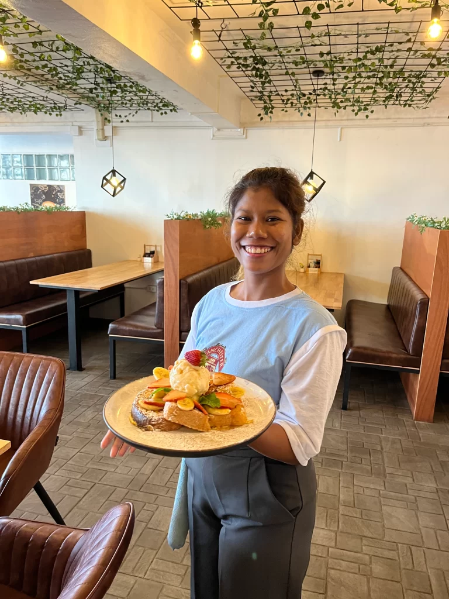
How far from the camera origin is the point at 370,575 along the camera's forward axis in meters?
2.07

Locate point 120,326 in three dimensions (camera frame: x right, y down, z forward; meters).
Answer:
(-1.04, 0.27, 4.33)

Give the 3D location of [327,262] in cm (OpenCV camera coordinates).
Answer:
(141, -51, 592)

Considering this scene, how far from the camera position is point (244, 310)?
125 cm

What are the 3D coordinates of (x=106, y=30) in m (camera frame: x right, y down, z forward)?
(-0.75, -1.70, 2.72)

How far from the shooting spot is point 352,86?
15.8ft

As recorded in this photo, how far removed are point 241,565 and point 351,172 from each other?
5312mm

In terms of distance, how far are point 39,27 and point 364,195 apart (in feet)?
13.2

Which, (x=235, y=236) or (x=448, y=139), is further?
(x=448, y=139)

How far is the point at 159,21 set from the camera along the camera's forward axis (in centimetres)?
343

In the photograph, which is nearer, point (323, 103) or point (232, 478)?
point (232, 478)

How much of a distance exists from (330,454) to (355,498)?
0.50 meters

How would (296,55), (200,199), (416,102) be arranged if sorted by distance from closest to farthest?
1. (296,55)
2. (416,102)
3. (200,199)

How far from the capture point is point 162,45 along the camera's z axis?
139 inches

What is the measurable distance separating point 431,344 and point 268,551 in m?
2.97

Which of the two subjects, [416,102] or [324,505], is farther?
[416,102]

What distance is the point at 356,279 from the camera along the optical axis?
584cm

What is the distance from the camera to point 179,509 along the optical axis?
140 cm

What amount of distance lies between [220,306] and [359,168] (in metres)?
4.92

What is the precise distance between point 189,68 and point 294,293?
3.63 metres

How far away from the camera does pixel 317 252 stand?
19.6 feet

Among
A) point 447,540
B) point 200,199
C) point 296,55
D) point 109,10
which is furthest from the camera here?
point 200,199

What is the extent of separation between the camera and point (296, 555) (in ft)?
3.80
